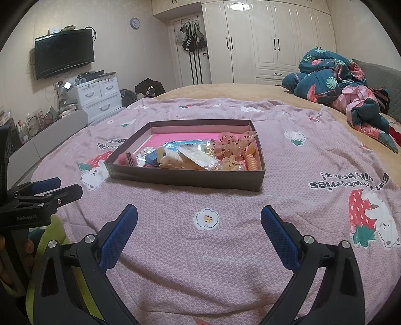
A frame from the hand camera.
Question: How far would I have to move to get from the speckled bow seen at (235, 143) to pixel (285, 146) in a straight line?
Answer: approx 13.9 centimeters

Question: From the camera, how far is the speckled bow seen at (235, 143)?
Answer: Estimated at 27.7 centimeters.

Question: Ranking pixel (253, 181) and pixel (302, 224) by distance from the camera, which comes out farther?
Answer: Probably pixel (253, 181).

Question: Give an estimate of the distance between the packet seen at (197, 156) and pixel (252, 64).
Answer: Around 263.3 centimeters, point to point.

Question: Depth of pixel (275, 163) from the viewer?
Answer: Approximately 27.7 centimeters.

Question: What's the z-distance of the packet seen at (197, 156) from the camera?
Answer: Approximately 25.1 centimeters.

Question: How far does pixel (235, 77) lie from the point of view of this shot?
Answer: Roughly 232.2 centimeters from the viewpoint.

